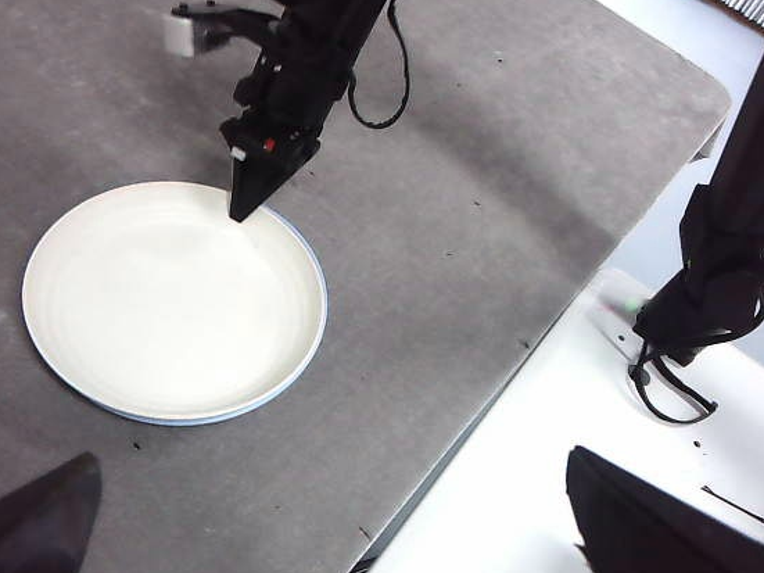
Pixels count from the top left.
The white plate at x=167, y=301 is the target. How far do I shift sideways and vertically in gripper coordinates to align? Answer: Aligning the claw with the white plate at x=167, y=301 in the tool frame takes 12.8 centimetres to the left and 8.5 centimetres down.
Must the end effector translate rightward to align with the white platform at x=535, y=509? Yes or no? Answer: yes
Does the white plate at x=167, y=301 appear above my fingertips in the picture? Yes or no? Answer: Yes.
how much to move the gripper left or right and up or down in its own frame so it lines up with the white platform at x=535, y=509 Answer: You'd move 14.1 centimetres to the right and 21.6 centimetres down.
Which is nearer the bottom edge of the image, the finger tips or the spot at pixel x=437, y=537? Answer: The spot at pixel x=437, y=537 is closer to the bottom edge than the finger tips.
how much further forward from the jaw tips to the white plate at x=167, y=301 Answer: 34.1 centimetres more.
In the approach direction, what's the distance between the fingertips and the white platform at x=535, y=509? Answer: Around 26.8 centimetres forward.
